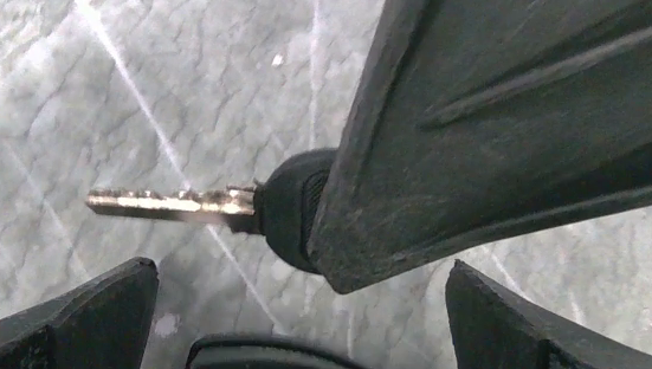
When you look at this photo, can you tell me which of the two, the point at 275,70 or the point at 521,97, is positioned farther away from the camera that took it? the point at 275,70
Of the two, the point at 542,207 and the point at 243,324, which one is farther back? the point at 243,324
Which one is less deep in the scene, the point at 336,269 or the point at 270,11? the point at 336,269
